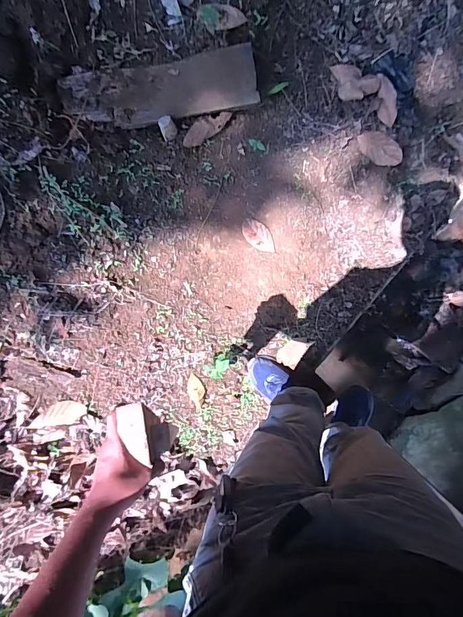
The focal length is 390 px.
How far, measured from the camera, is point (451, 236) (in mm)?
1777

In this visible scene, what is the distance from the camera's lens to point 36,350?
104.7cm

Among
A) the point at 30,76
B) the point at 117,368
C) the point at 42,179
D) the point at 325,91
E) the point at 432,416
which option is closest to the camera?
the point at 30,76

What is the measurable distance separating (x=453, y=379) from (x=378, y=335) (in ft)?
1.23

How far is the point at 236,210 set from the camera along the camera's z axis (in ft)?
3.56

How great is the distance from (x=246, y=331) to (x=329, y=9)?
2.818 ft

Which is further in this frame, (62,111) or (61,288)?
(61,288)

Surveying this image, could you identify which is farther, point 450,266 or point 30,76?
point 450,266

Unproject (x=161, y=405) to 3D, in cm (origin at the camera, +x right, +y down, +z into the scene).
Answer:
(-22.3, 30.9, 124.2)

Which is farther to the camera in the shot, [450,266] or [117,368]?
[450,266]

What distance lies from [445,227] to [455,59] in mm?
894

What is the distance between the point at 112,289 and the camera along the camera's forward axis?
1045 mm

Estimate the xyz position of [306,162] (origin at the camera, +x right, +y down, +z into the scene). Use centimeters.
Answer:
(19.9, -39.1, 104.1)

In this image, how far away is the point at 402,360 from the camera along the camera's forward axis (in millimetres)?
1935

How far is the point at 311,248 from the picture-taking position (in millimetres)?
1178

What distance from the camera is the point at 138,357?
45.18 inches

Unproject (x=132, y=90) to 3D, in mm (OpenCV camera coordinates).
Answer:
(-222, -491, 876)

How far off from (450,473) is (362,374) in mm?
608

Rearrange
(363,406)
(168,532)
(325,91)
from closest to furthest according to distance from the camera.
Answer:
(325,91)
(363,406)
(168,532)

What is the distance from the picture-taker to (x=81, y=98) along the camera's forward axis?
2.848 feet

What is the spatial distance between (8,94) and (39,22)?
153 mm

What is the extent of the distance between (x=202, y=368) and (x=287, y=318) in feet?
1.05

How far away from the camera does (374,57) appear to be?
0.96m
